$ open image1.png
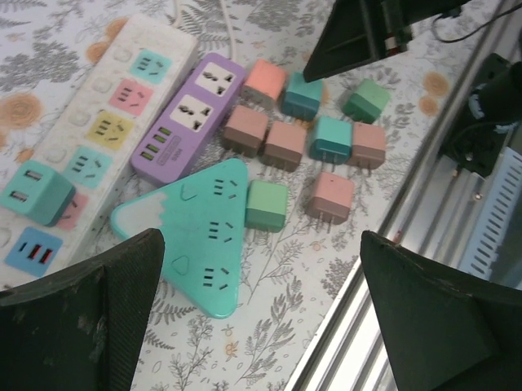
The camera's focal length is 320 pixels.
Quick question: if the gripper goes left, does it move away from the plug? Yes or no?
no

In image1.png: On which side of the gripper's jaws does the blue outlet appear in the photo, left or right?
left

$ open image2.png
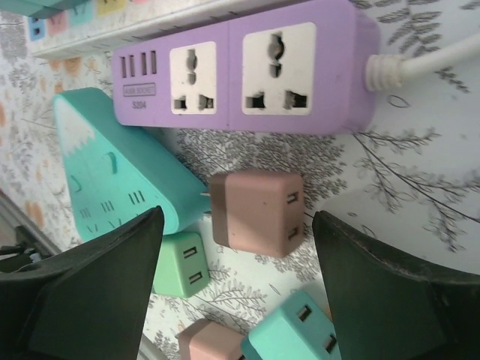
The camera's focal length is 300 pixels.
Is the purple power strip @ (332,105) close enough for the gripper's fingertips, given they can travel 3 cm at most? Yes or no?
no

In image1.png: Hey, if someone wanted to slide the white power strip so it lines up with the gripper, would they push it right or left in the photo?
right

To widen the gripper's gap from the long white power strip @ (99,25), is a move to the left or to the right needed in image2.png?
right

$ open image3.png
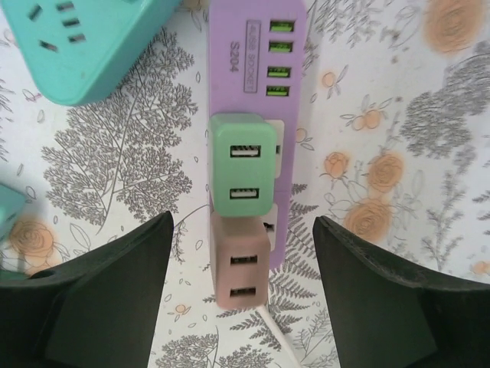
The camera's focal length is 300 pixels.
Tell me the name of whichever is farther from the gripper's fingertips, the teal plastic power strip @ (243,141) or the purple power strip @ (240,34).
the purple power strip

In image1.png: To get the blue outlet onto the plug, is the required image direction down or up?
up

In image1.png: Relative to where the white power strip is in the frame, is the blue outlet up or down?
down

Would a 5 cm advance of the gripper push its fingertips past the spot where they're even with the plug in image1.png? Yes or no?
no

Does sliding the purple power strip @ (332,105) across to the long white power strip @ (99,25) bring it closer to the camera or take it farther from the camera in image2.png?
farther

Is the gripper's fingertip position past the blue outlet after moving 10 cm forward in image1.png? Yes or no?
yes

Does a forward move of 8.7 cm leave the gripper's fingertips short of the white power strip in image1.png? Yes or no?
yes

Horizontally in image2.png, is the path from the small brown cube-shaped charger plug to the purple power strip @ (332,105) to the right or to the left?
right

